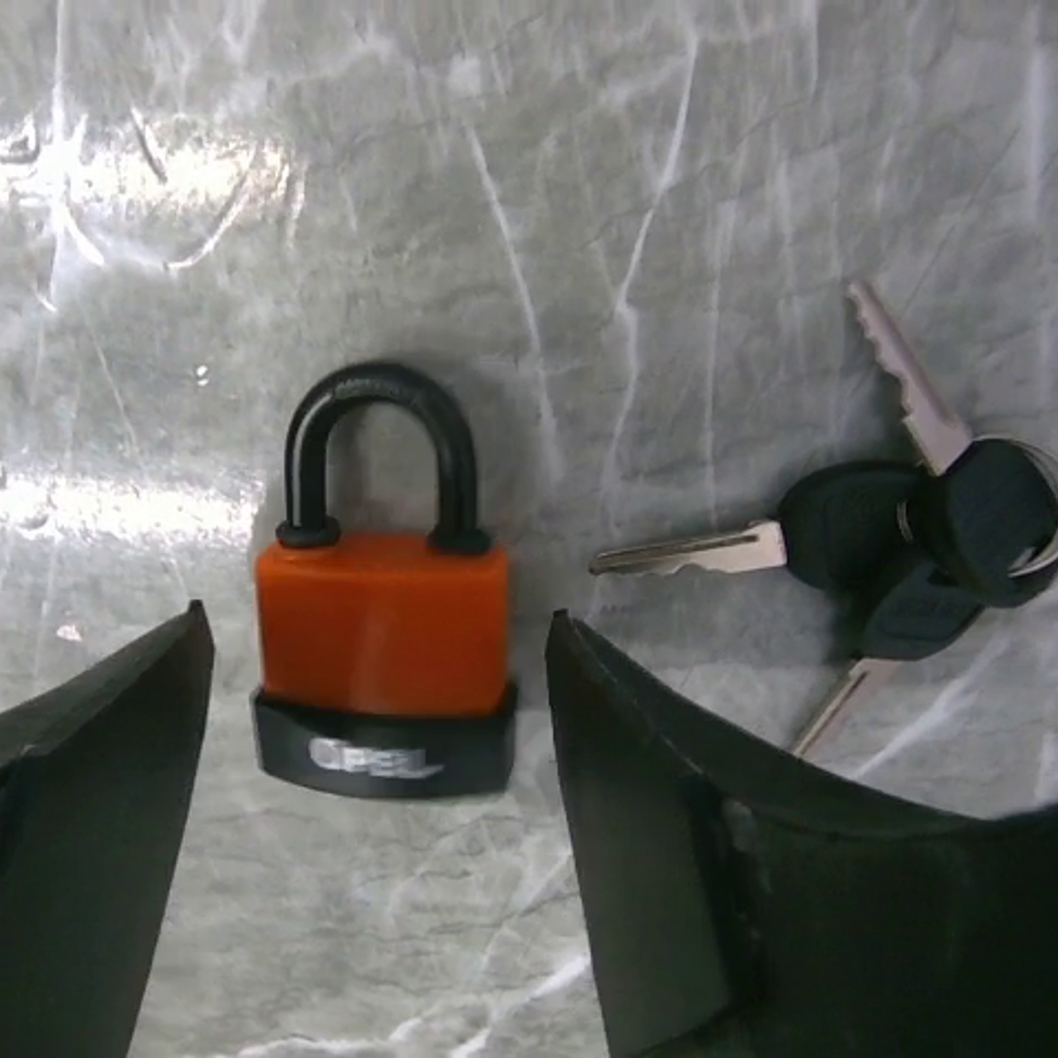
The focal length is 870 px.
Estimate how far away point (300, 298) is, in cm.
14.2
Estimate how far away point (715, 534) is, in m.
0.14
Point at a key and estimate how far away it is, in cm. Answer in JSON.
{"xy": [834, 530], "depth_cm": 13.8}
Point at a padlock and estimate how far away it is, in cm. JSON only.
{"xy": [386, 695], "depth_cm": 14.6}
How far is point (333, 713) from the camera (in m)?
0.15
